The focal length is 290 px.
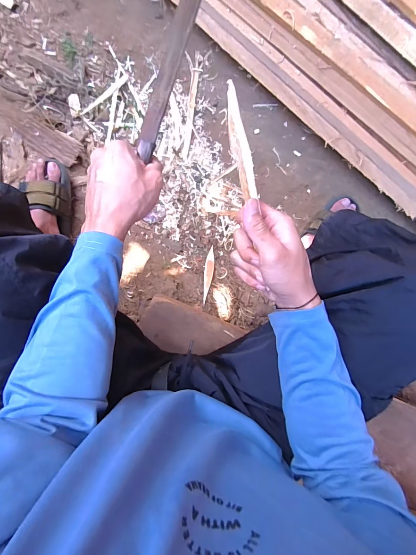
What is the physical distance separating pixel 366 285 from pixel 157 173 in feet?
0.93

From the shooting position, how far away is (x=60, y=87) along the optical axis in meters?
0.78

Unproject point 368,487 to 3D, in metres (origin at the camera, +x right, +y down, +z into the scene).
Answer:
(0.177, 0.231, 0.323)

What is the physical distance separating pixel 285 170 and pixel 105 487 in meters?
0.75

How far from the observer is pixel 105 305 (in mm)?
315

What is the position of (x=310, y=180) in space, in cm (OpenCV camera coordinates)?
(26.6, -25.0, 75.9)

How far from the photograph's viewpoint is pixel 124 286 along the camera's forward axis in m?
0.73

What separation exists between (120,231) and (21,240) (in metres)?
0.10

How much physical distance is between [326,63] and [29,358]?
0.67 m

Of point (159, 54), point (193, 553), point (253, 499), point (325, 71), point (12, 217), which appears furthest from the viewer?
point (159, 54)

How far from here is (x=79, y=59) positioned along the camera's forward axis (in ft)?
2.60

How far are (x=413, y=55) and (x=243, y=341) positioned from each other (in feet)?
1.79

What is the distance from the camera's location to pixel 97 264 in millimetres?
302

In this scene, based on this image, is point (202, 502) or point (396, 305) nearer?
point (202, 502)

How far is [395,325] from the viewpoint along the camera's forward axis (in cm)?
34.1

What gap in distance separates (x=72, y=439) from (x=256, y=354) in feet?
0.88

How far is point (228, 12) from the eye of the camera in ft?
1.92

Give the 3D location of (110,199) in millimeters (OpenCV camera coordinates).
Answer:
(-105, -84, 316)

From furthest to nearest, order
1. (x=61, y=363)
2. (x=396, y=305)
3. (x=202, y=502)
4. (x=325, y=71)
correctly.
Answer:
(x=325, y=71), (x=396, y=305), (x=61, y=363), (x=202, y=502)

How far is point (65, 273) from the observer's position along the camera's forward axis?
1.001 ft

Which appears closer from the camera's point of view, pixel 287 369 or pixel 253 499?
pixel 253 499

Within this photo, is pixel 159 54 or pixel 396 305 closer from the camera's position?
pixel 396 305

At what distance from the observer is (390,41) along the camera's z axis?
1.585 feet
